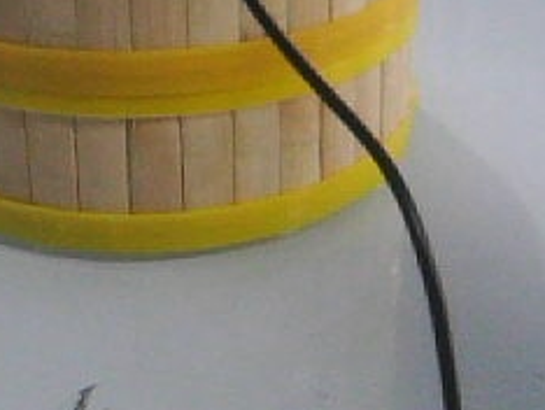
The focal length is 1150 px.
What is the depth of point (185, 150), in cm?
38.7
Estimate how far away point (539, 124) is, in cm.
49.4
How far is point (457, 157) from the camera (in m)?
0.470
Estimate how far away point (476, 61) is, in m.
0.551
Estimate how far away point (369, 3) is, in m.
0.405
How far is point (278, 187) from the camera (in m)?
0.402
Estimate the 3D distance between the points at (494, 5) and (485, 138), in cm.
14.9
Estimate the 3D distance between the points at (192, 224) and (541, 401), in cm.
12.7
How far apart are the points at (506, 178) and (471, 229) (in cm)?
4.3
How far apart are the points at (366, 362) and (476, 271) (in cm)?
6.4
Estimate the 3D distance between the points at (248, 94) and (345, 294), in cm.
7.5
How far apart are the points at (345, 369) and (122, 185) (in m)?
0.097
